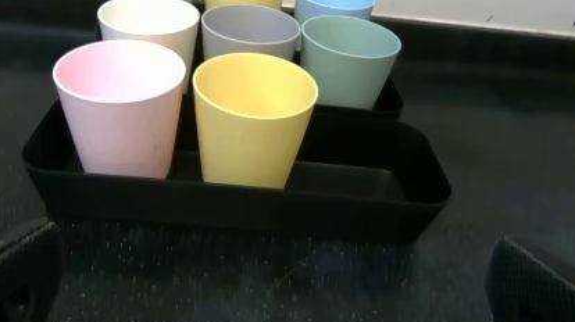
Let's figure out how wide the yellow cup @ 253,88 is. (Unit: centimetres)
I'd say 6.4 cm.

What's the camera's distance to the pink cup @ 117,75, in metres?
It's about 0.297 m away.

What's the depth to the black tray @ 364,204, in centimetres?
Close to 26.4 cm.

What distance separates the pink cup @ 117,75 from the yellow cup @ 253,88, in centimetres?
It's about 9.0 cm.

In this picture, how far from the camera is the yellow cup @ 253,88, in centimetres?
Roughly 30.3 cm from the viewpoint.

